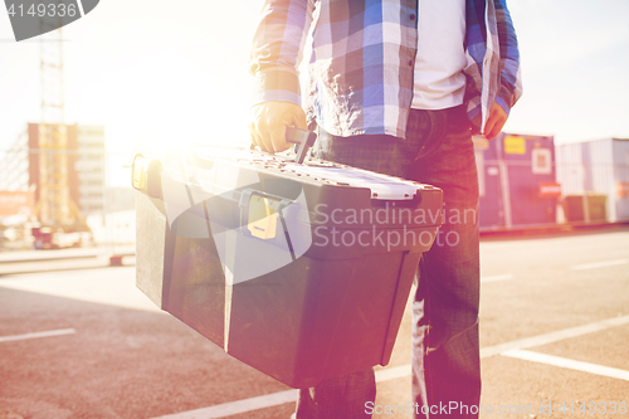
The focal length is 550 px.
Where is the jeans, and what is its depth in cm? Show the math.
Position in the image: (437, 269)
Endpoints: (417, 415), (434, 111)
Apparent size = √((434 − 417)² + (415 − 111)²) = 304 px
Physical size ≈ 84.7 cm
Distance = focal length × physical size ÷ apparent size = 550 × 84.7 ÷ 304 = 153.2 cm
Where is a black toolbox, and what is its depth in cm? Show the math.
Position in the image: (281, 256)
Endpoints: (137, 220), (409, 286)
Apparent size = √((409 − 137)² + (286 − 220)²) = 280 px
Physical size ≈ 57.7 cm
Distance = focal length × physical size ÷ apparent size = 550 × 57.7 ÷ 280 = 113.3 cm
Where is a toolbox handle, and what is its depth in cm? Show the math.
Position in the image: (298, 142)
Endpoints: (252, 144), (316, 140)
Apparent size = √((316 − 252)² + (144 − 140)²) = 64 px
Physical size ≈ 14.3 cm
Distance = focal length × physical size ÷ apparent size = 550 × 14.3 ÷ 64 = 122.9 cm
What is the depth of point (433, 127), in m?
1.467
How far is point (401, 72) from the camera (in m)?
1.387
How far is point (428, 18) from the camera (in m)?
1.464
